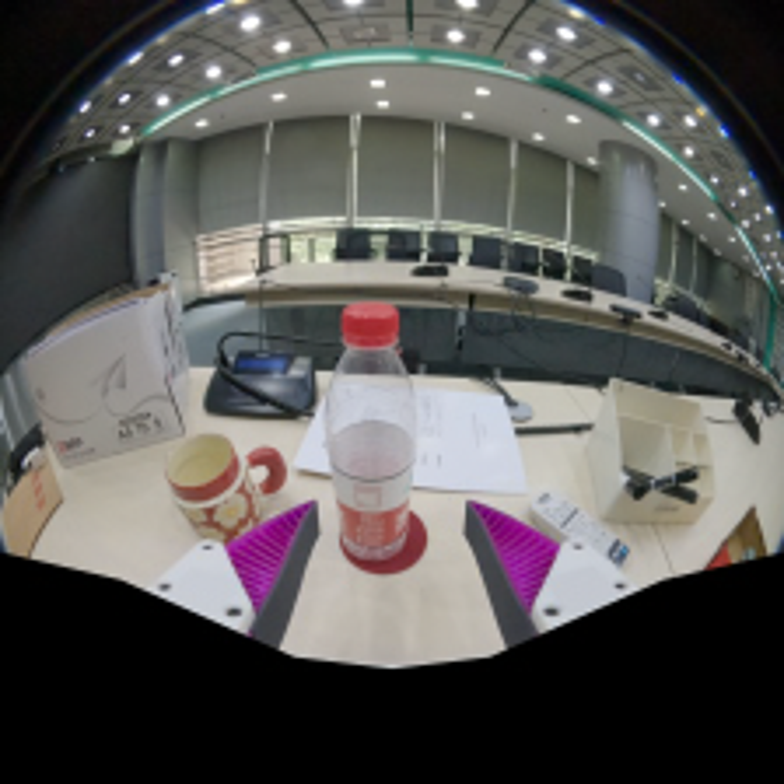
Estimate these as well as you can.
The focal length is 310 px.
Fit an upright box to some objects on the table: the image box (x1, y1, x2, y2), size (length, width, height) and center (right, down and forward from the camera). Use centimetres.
floral ceramic mug: [168, 434, 287, 542], [11.5, 7.5, 9.3], [-15.7, 10.3, 26.6] cm

